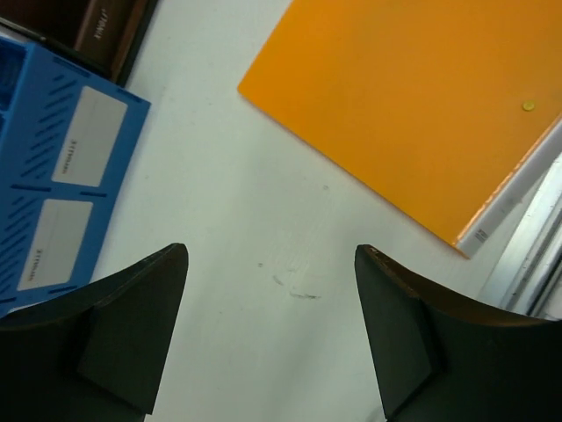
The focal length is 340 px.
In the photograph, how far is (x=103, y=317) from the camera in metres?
0.08

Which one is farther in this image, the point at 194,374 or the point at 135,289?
the point at 194,374

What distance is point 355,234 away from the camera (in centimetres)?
29.5

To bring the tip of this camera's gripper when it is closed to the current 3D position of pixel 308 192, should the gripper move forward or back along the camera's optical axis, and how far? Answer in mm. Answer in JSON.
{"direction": "forward", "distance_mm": 157}

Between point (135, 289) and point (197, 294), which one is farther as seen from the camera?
point (197, 294)

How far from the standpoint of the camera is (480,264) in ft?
0.88

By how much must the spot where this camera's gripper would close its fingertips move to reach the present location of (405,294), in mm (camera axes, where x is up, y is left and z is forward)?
(-5, -38, -59)

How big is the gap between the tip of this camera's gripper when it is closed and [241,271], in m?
0.18

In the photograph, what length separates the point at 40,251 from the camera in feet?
1.00

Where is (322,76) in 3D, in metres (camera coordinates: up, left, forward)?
(0.120, -0.034, 0.298)

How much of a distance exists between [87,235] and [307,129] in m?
0.25

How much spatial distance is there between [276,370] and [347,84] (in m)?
0.26

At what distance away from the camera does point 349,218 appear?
0.30m

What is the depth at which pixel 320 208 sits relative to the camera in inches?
11.95

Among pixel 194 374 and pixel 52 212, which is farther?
pixel 194 374

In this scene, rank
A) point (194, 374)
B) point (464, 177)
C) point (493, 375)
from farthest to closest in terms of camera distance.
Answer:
point (194, 374) → point (464, 177) → point (493, 375)

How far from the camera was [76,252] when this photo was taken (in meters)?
0.34

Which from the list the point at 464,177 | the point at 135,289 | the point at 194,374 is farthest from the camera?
the point at 194,374

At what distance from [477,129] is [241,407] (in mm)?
317

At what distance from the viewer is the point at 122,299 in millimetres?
92

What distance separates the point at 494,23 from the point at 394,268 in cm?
25.1

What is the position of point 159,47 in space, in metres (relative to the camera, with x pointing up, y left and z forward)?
(0.175, 0.130, 0.355)

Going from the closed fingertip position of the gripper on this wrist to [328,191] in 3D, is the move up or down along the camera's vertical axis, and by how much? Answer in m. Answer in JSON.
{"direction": "up", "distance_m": 0.038}

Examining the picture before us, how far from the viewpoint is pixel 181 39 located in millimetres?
347

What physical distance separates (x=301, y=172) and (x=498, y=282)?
181 mm

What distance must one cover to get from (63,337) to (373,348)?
0.320 feet

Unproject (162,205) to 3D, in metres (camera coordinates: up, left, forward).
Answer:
(0.010, 0.124, 0.351)
